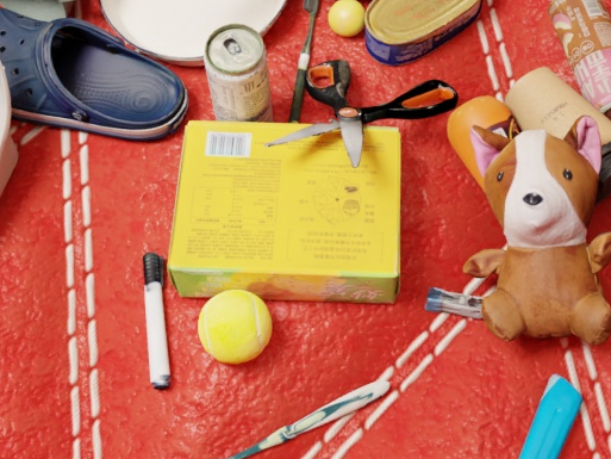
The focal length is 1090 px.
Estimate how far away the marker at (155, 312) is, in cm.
100.6
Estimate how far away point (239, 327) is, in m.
0.946
